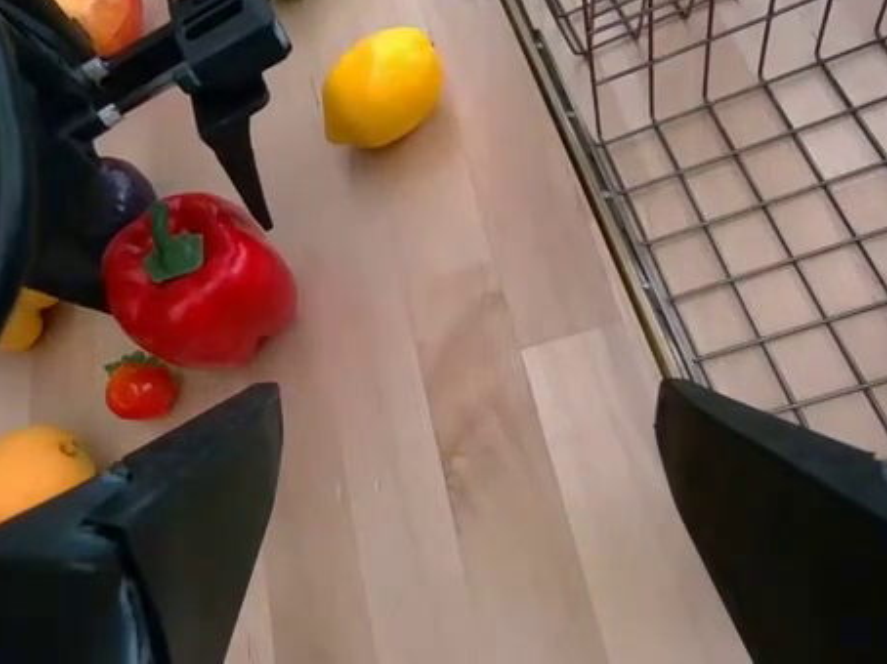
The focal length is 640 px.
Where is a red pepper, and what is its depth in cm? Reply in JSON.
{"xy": [196, 274], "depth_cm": 27.5}
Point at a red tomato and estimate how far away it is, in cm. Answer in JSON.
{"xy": [139, 381], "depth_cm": 32.1}
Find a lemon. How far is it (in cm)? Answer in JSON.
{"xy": [383, 84], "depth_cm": 31.5}
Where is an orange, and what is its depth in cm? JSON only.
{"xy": [32, 465], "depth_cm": 30.1}
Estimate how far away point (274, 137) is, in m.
0.38
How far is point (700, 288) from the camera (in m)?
0.28
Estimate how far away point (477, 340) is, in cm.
30.2
